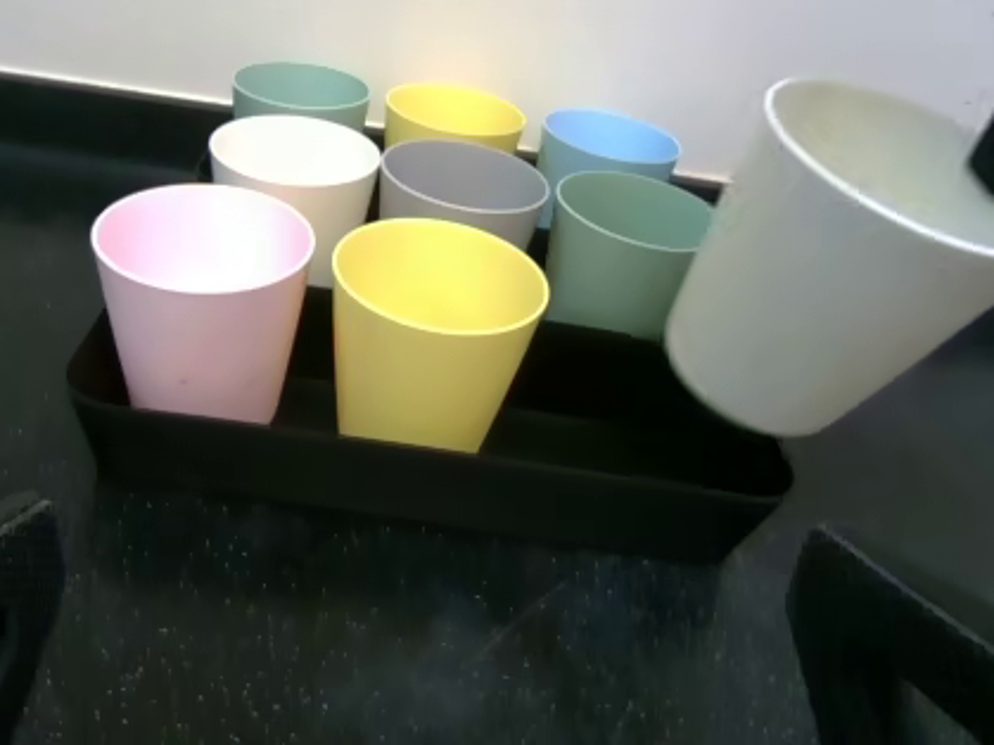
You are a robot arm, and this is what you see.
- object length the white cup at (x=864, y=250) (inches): 4
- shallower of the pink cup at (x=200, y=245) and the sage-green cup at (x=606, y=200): pink cup
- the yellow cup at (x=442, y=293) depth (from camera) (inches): 12
